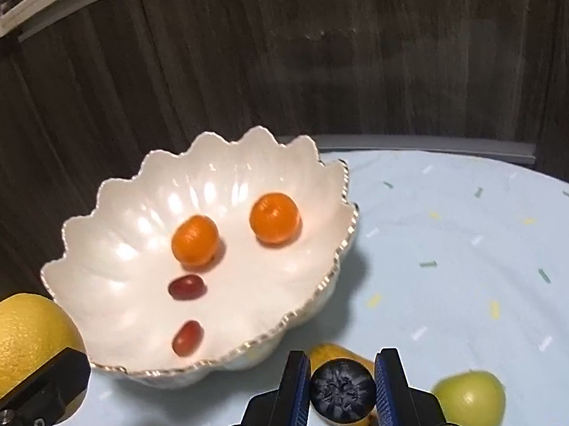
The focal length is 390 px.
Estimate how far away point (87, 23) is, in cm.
46.1
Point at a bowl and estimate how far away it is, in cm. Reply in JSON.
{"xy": [116, 267], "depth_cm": 34.0}
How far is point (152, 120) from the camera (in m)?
0.605
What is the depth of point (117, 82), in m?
0.550
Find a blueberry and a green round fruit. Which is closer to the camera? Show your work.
Blueberry: at (344, 392), depth ≈ 10.5 cm
Green round fruit: at (470, 398), depth ≈ 19.8 cm
Compare the depths: 10.5 < 19.8
Closer: blueberry
